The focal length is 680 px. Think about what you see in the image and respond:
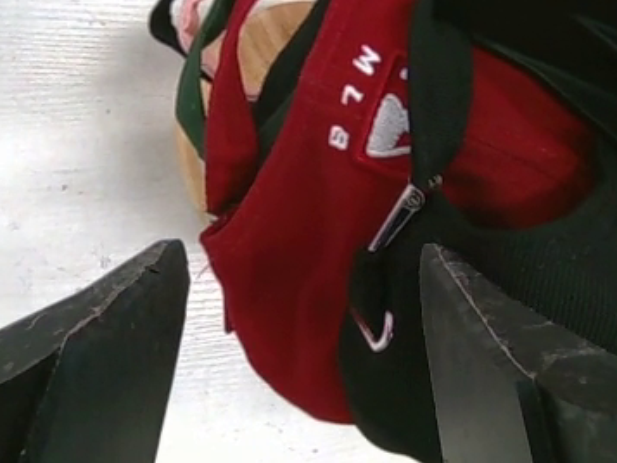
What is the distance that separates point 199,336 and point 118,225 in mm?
79

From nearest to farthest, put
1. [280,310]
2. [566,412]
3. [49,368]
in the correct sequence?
[566,412] → [49,368] → [280,310]

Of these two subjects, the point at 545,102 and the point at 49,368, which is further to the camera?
the point at 545,102

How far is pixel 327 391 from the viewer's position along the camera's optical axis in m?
0.20

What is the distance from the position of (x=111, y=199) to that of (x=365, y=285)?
8.91 inches

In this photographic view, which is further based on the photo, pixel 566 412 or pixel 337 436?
pixel 337 436

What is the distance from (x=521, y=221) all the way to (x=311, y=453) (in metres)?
0.30

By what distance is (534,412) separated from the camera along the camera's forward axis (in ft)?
0.23

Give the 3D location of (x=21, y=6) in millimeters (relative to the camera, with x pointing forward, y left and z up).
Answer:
(337, 145, 114)

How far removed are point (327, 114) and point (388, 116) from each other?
1.5 centimetres

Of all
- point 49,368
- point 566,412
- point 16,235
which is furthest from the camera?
point 16,235

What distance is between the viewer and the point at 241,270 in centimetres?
18.5

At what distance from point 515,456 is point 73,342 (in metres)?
0.06

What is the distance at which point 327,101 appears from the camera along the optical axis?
0.16m

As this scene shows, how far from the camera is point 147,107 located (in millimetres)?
366

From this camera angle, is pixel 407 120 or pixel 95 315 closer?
pixel 95 315

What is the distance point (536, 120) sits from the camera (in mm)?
162

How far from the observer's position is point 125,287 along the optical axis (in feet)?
0.37

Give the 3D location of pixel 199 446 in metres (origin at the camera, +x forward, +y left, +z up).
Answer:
(0.405, 0.063, -0.124)

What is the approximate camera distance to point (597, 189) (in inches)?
6.12

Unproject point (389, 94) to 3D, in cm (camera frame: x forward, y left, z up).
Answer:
(16.1, -2.0, 3.3)

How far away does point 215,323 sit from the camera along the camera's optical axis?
1.300ft

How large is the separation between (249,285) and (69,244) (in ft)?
0.68
